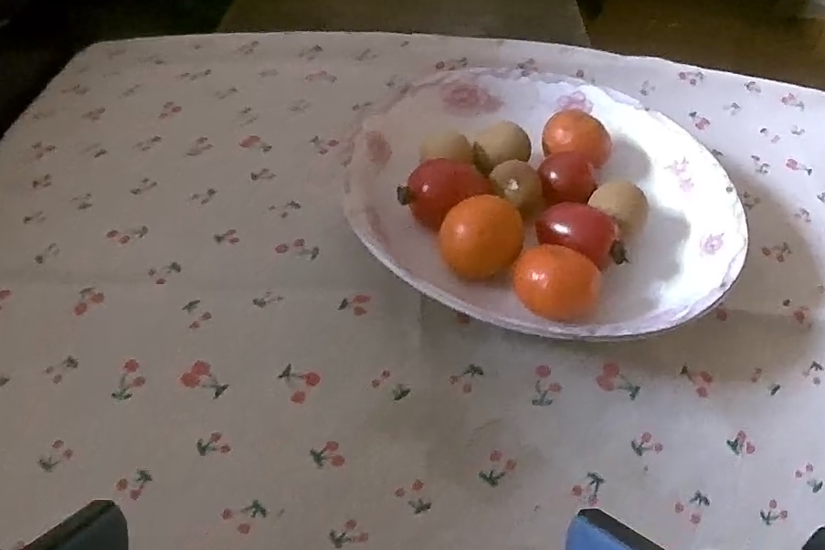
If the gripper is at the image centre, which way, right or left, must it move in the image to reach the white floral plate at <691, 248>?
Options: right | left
right

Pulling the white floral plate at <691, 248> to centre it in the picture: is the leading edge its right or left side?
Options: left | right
left

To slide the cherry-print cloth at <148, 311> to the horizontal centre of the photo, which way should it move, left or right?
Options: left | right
right

